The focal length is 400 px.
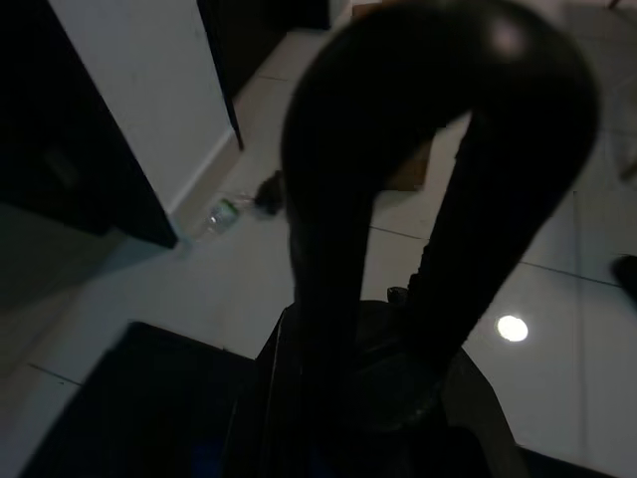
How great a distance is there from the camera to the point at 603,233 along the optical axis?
0.926m

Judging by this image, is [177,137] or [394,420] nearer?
[394,420]

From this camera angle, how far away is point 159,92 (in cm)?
80.2

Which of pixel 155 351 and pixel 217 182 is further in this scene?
pixel 217 182

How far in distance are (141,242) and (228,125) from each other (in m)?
0.375

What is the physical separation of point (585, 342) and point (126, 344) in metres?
0.917

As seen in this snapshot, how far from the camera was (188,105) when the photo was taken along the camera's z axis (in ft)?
2.922

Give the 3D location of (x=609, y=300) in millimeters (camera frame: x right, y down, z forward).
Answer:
(605, 133, 836)

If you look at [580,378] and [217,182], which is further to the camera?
[217,182]

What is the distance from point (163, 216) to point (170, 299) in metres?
0.183

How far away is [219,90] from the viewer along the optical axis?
0.992 m

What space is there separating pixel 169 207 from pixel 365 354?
0.914 meters

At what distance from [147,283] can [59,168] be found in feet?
0.982

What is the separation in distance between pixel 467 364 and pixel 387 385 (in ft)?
0.060

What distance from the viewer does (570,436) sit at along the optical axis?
2.264ft

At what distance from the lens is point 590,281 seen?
2.825ft

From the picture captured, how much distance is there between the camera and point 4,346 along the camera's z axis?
0.833m

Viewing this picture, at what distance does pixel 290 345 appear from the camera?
0.076m

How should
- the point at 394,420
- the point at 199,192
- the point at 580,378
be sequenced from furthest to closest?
the point at 199,192 > the point at 580,378 > the point at 394,420

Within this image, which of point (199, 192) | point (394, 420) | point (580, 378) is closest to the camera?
point (394, 420)

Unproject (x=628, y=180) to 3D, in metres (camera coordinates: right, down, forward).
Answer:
(0.781, -0.141, 1.012)

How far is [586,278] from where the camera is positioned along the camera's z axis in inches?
34.03

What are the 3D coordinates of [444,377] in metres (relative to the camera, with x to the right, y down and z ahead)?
(0.021, 0.024, 0.067)
